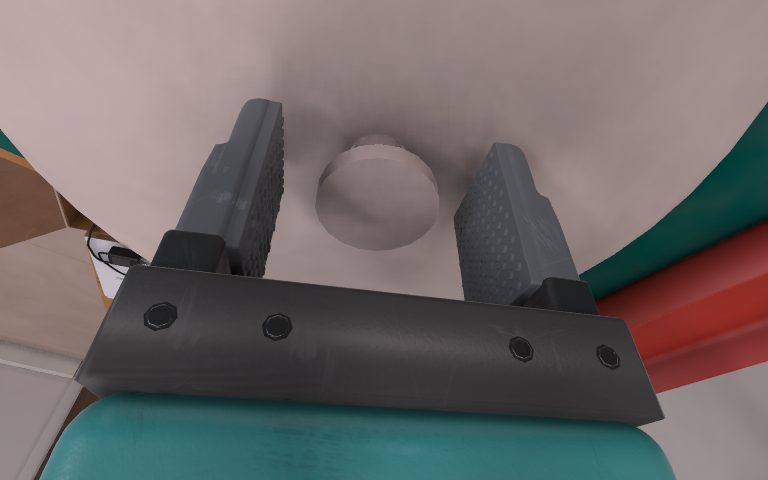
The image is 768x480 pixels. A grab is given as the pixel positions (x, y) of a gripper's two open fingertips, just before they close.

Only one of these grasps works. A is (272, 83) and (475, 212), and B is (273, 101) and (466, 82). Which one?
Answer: A

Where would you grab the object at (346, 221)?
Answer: [[293, 168], [465, 169]]

